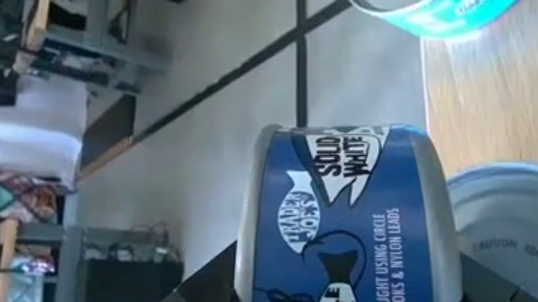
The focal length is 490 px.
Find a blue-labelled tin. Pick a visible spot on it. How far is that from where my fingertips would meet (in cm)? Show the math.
Where the fingertips would meet: pixel (334, 254), depth ≈ 11.0 cm
Blue-labelled tin: pixel (347, 265), depth ≈ 7.6 cm
Ahead = object depth - fingertip depth = 7.6 - 11.0 = -3.4 cm
Right of the fingertips ≈ -0.1 cm
Down from the fingertips ≈ -0.4 cm
Straight-line distance = sqrt(ahead^2 + right^2 + down^2) = sqrt((-3.4)^2 + (-0.1)^2 + (-0.4)^2) = 3.4 cm
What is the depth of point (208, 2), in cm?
291.0
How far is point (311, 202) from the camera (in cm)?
8.2
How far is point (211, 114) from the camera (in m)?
2.666
